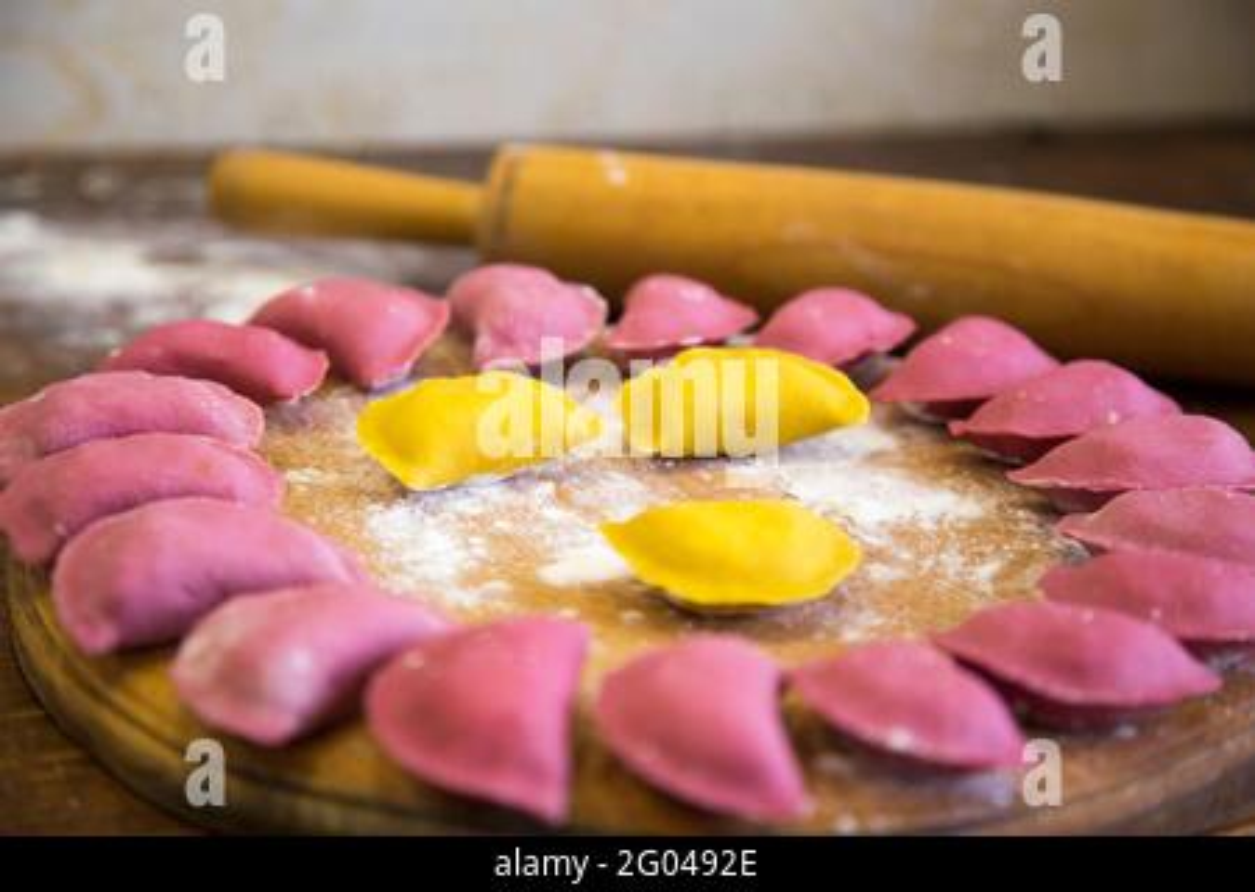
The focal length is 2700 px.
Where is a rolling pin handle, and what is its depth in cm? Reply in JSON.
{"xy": [341, 199], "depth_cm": 102.1}
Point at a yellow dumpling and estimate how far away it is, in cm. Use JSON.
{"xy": [734, 553], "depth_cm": 68.7}
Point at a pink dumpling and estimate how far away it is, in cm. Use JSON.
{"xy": [182, 570], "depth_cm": 65.8}
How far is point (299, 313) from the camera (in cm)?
85.0
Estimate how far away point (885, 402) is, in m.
0.841
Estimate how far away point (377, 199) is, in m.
1.018
